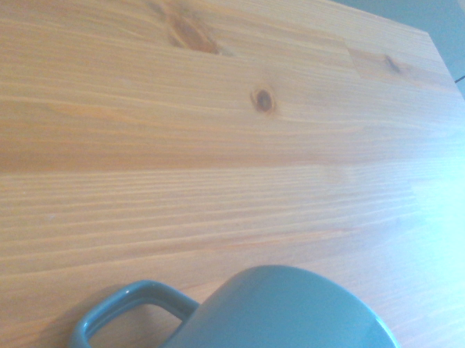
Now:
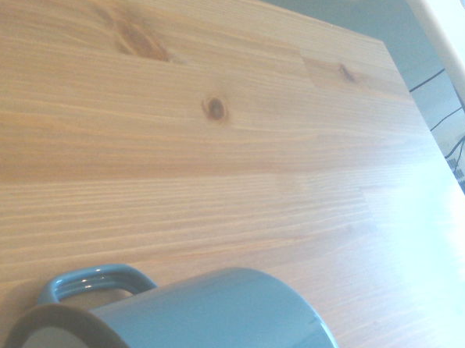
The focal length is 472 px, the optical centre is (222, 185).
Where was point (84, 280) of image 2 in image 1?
moved
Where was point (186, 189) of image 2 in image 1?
[237, 180]
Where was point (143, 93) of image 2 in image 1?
[194, 85]
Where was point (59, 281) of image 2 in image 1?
moved
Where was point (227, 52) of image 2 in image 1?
[273, 44]
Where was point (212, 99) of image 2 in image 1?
[260, 91]
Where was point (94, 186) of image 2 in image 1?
[152, 175]
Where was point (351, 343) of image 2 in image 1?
[401, 336]
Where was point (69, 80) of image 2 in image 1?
[125, 73]
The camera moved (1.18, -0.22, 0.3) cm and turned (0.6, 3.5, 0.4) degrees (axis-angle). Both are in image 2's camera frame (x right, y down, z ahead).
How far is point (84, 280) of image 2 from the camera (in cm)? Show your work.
Match in image 1: it moved, so can't triangulate
Depth ~ 19.3 cm
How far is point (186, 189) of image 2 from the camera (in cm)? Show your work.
Match in image 1: (237, 180)
Lens distortion: small
Without the rotation = (237, 180) rotated by (-0.6, -3.5, -0.4) degrees = (208, 185)
Shift in x = 208 - 186 = 22 px
Pixels from centre = 208 - 222 = -14 px
Depth = (focal length * move right - pixels from centre * move ahead) / shift = (472 * 1.18 - (-14) * 0.3) / 22 = (556.96 - (-4.2)) / 22 = 561.16 / 22 = 25.5 cm
